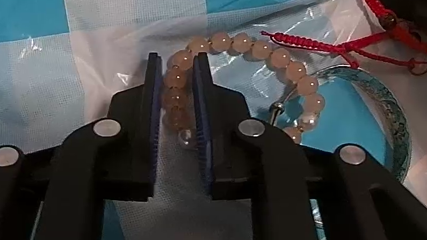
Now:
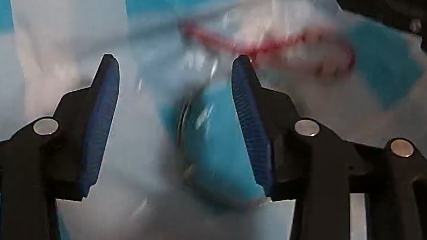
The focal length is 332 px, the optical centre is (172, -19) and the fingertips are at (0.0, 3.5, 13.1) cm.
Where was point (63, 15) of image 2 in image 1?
[128, 8]
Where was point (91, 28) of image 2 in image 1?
[163, 22]
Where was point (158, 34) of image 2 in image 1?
[242, 28]
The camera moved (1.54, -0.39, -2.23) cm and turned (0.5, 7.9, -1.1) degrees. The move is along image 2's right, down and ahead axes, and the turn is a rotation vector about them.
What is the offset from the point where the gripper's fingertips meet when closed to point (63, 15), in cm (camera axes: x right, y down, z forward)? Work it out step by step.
In image 1: (128, 8)
Lens distortion: too large to triangulate
Depth by eye: about 14.4 cm
Right of the camera: about -4.9 cm
Down from the camera: about 1.5 cm
From the fingertips = (right, down, depth) - fingertips = (-4.9, 1.5, 14.4) - (0.0, 3.5, 13.1) = (-4.9, -2.0, 1.3) cm
Between the fingers? no
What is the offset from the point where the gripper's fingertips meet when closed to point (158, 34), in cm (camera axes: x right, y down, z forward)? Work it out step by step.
In image 1: (242, 28)
Lens distortion: small
Corrected for the turn = (242, 28) rotated by (-0.5, -7.9, 1.1) degrees = (194, 31)
Parallax in x = 194 - 158 = 36 px
Pixels from centre = 194 - 172 = 22 px
Depth = (focal length * move right - pixels from centre * move ahead) / parallax = (332 * 1.54 - 22 * (-2.23)) / 36 = (511.28 - (-49.06)) / 36 = 560.34 / 36 = 15.6 cm
Right of the camera = (x - centre x) * depth / focal length = (158 - 172) * 15.6 / 332 = -0.7 cm
Down from the camera = (y - centre y) * depth / focal length = (34 - (-19)) * 15.6 / 332 = 2.5 cm
From the fingertips = (right, down, depth) - fingertips = (-0.7, 2.5, 15.6) - (0.0, 3.5, 13.1) = (-0.7, -1.0, 2.5) cm
Between the fingers? no
